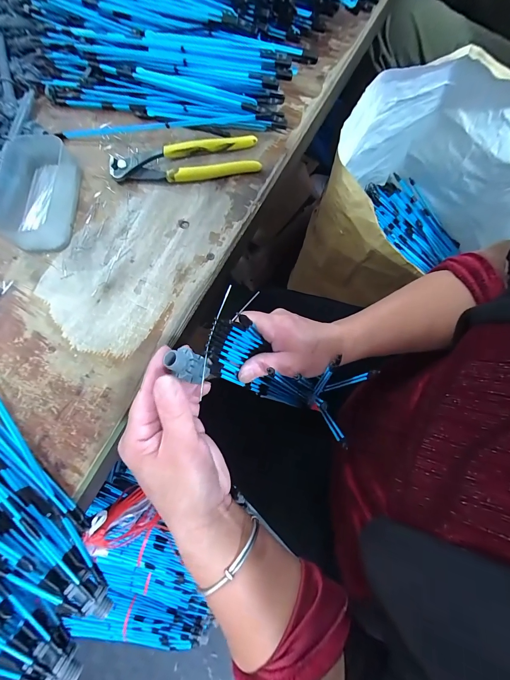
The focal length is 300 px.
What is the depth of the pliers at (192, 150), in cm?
33.3
